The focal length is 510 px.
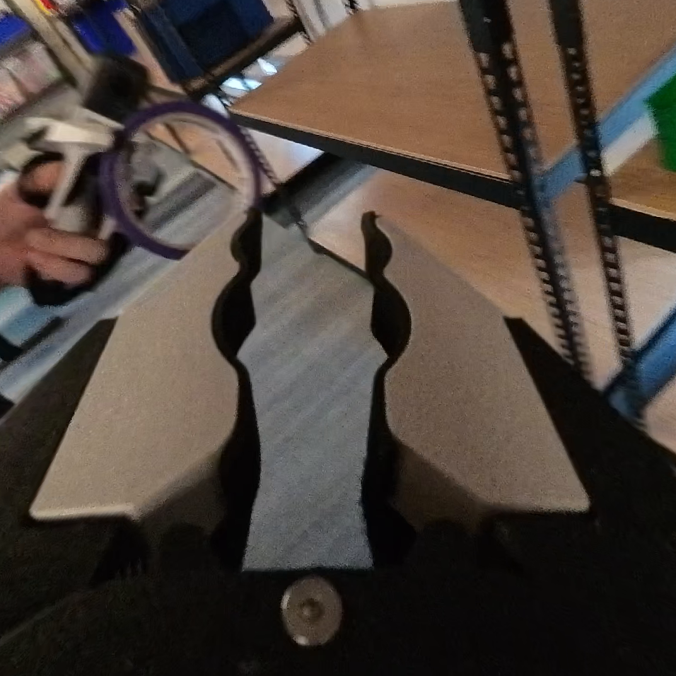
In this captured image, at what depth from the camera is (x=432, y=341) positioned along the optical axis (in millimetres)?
90

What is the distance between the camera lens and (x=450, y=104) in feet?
3.08

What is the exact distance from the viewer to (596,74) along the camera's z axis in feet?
2.62

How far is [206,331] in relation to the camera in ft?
0.30

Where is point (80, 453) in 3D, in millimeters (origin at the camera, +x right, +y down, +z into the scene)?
(-35, 15, 72)

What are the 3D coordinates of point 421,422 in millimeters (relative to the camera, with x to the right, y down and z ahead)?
(12, 11, 77)

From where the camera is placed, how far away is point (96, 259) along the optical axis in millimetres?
360

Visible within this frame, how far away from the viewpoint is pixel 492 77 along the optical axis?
59.6 cm

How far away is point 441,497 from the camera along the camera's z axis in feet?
0.24

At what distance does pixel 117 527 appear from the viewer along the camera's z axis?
6.5 centimetres

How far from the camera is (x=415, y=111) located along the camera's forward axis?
3.198 feet

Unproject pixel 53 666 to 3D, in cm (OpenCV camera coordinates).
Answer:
(-2.6, 2.9, 5.1)
